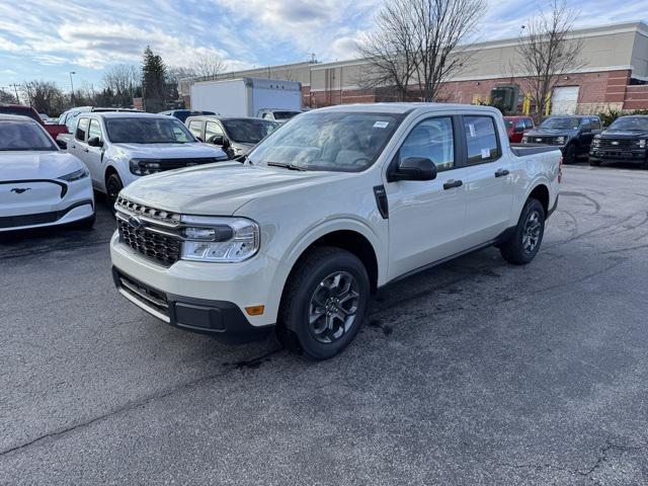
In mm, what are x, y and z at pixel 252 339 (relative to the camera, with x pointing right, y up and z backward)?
(-457, -618, -2932)

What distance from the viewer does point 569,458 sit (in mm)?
2443

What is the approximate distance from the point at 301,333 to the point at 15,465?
1.69 m

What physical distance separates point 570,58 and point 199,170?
39.2m

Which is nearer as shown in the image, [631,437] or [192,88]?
[631,437]

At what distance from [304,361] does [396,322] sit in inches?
42.0

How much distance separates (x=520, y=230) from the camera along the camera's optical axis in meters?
5.45

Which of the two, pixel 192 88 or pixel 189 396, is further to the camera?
pixel 192 88

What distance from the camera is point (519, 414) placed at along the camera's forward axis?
2.80 meters

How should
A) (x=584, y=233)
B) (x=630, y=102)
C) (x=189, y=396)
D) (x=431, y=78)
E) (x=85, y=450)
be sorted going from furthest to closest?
1. (x=630, y=102)
2. (x=431, y=78)
3. (x=584, y=233)
4. (x=189, y=396)
5. (x=85, y=450)

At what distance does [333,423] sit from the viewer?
2711mm

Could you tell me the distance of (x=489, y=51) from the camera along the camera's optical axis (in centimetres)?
4659

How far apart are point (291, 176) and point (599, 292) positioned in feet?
12.0

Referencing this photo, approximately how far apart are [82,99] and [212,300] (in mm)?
84508

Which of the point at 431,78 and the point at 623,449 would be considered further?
the point at 431,78

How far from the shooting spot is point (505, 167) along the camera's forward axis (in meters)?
4.95

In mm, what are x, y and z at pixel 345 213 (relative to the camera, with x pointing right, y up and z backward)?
(154, 211, -3238)

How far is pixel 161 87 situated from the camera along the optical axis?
70062mm

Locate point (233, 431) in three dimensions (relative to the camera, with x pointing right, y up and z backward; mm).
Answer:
(-519, -1081, -2625)

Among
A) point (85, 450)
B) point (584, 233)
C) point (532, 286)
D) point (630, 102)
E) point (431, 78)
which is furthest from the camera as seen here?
point (630, 102)

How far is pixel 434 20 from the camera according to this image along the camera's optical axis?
21625 mm

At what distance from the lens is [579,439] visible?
2.59 meters

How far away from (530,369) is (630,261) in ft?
12.0
